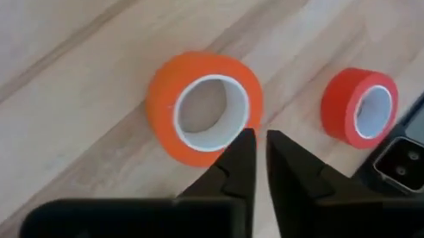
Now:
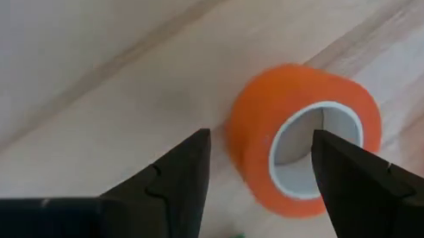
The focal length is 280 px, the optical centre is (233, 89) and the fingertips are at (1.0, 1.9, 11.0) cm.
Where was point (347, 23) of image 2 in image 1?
[232, 16]
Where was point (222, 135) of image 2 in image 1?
[143, 113]
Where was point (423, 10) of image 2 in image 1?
[291, 3]
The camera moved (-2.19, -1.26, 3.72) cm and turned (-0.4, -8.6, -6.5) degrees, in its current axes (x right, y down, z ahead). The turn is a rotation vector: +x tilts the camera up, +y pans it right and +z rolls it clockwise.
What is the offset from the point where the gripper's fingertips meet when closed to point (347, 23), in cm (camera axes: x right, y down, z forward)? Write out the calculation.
In image 1: (232, 16)
Lens distortion: small
Without the rotation = (232, 16) rotated by (0.4, 8.6, 6.5) degrees = (283, 16)
Shift in x = 283 − 347 = -64 px
Pixels from centre = 283 − 233 = 50 px
Depth = (focal length × move right − pixels from centre × move ahead) ÷ shift = (280 × (-2.19) − 50 × 3.72) ÷ (-64) = (-613.2 − 186) ÷ (-64) = -799.2 ÷ (-64) = 12.5 cm
Right of the camera = (x − centre x) × depth ÷ focal length = (347 − 233) × 12.5 ÷ 280 = 5.1 cm
Down from the camera = (y − centre y) × depth ÷ focal length = (23 − 89) × 12.5 ÷ 280 = -2.9 cm
From the fingertips = (right, down, depth) − fingertips = (5.1, -2.9, 12.5) − (1.0, 1.9, 11.0) = (4.1, -4.8, 1.5) cm
Between the fingers? no
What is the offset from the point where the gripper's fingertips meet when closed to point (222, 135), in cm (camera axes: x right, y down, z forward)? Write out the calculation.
In image 1: (143, 113)
Lens distortion: small
Without the rotation = (143, 113) rotated by (0.4, 8.6, 6.5) degrees = (186, 103)
Shift in x = 186 − 222 = -36 px
Pixels from centre = 186 − 233 = -47 px
Depth = (focal length × move right − pixels from centre × move ahead) ÷ shift = (280 × (-2.19) − (-47) × 3.72) ÷ (-36) = (-613.2 − (-174.84)) ÷ (-36) = -438.36 ÷ (-36) = 12.2 cm
Right of the camera = (x − centre x) × depth ÷ focal length = (222 − 233) × 12.2 ÷ 280 = -0.5 cm
Down from the camera = (y − centre y) × depth ÷ focal length = (135 − 89) × 12.2 ÷ 280 = 2.0 cm
From the fingertips = (right, down, depth) − fingertips = (-0.5, 2.0, 12.2) − (1.0, 1.9, 11.0) = (-1.5, 0.1, 1.2) cm
Between the fingers? maybe
